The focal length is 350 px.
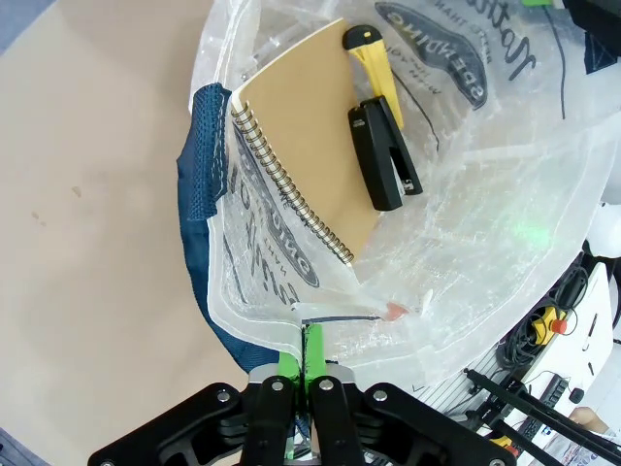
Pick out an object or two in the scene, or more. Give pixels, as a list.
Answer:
- black stapler [383, 156]
- spiral notebook [310, 146]
- shopping bag [505, 194]
- yellow cutter [371, 63]

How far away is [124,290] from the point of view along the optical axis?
13.44 inches

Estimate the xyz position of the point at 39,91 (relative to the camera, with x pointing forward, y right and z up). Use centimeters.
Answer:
(25.7, -29.4, 16.9)

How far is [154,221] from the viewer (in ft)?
1.110

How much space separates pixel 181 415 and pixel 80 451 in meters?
0.456

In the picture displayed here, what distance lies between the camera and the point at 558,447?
90.5 cm

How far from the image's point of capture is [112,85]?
28.9 cm

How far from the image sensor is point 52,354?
32.1 centimetres

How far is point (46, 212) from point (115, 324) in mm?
148

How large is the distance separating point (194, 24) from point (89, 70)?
121mm

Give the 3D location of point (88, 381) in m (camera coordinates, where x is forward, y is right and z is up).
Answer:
(0.343, -0.278, -0.157)

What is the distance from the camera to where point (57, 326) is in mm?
319

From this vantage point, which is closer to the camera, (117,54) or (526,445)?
(117,54)

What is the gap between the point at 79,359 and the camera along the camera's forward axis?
0.335m

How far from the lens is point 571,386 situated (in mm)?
839

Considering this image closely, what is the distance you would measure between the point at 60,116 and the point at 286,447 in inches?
14.81

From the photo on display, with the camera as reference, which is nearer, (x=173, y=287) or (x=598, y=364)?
(x=173, y=287)
